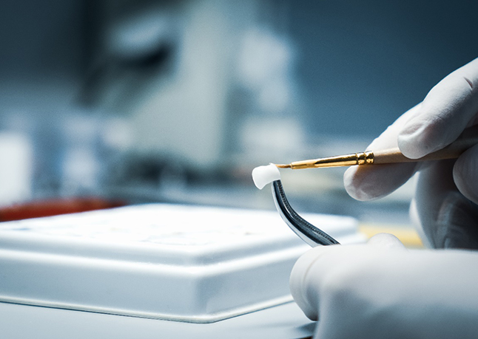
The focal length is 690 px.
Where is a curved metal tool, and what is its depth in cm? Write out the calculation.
Pixel: (298, 220)
Opposite edges: (272, 182), (322, 244)
Apparent size = √((322 - 272)² + (244 - 182)²) = 80 px
Real size ≈ 2.8 cm
Distance from the camera = focal length × real size / apparent size = 690 × 2.8 / 80 = 24.1 cm
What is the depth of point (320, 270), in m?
0.213
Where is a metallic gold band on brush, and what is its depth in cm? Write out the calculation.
Pixel: (333, 161)
Opposite edges: (276, 165), (373, 157)
Apparent size = √((373 - 276)² + (165 - 157)²) = 97 px
Real size ≈ 3.4 cm
Distance from the camera = focal length × real size / apparent size = 690 × 3.4 / 97 = 24.2 cm
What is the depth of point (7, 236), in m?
0.253
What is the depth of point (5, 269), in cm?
24.8
